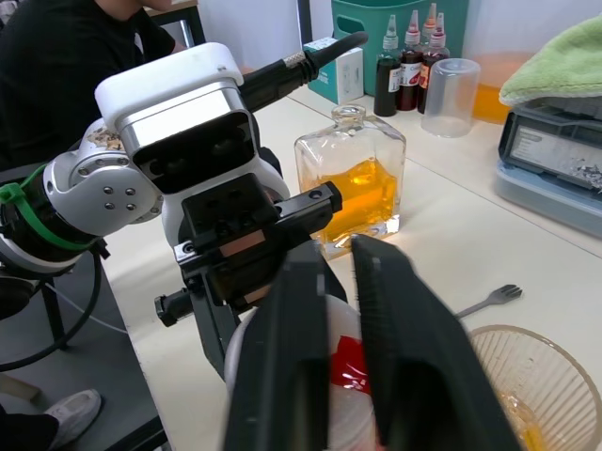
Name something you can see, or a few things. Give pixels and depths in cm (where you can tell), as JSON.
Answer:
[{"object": "glass", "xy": [528, 384]}, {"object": "square bottle", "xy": [353, 183], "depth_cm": 33.5}]

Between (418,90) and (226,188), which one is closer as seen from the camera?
(226,188)

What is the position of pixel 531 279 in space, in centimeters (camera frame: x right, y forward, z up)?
(21.1, 33.4, -5.4)

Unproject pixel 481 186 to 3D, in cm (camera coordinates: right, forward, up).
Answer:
(21.6, 44.1, 4.1)

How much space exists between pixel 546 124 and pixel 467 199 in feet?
0.36

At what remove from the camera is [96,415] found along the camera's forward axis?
1051 millimetres

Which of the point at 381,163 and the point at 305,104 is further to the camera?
the point at 305,104

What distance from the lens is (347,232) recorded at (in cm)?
36.0

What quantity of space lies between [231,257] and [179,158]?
0.05 meters

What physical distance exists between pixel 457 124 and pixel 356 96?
19.9 cm

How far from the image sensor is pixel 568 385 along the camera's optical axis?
17.9cm

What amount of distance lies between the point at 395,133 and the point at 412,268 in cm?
27.1

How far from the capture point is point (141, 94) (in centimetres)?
11.2

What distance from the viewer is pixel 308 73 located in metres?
0.17

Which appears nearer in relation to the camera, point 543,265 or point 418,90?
point 543,265

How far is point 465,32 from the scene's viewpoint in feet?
1.75

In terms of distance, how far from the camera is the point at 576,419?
17.4 centimetres

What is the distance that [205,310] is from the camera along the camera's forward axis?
0.456 ft
